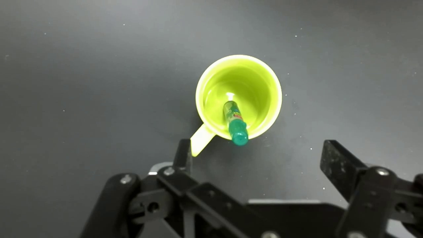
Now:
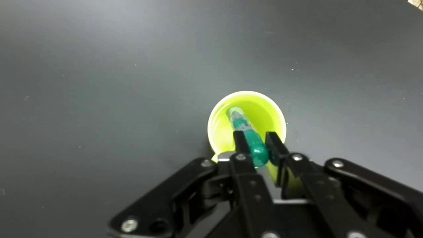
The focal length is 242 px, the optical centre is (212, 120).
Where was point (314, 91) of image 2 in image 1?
[317, 60]
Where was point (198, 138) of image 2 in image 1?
[190, 106]
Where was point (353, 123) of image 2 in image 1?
[356, 96]
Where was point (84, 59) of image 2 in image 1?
[67, 16]
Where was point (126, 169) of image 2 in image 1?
[114, 136]
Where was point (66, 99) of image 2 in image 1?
[50, 61]
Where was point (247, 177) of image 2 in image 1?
on the gripper
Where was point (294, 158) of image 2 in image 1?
on the gripper
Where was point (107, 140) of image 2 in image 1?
[94, 105]
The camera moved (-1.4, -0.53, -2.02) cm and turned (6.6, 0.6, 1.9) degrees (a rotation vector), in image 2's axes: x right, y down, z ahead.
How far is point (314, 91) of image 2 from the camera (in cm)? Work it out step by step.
In image 1: (317, 60)
Lens distortion: small
With the camera's turn undone = (317, 60) rotated by (-6.6, -0.6, -1.9) degrees = (310, 86)
Parallax in y = 86 - 91 = -5 px, too small to triangulate
Depth ≈ 37.3 cm
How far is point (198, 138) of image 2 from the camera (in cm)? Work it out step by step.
In image 1: (190, 106)
Lens distortion: small
With the camera's turn undone = (190, 106) rotated by (-6.6, -0.6, -1.9) degrees = (187, 135)
Parallax in x = 187 - 198 = -11 px
Pixels from centre = 187 - 212 = -25 px
Depth = (focal length × move right - pixels from centre × move ahead) / parallax = (242 × (-1.4) - (-25) × (-2.02)) / (-11) = (-338.8 - 50.5) / (-11) = -389.3 / (-11) = 35.4 cm
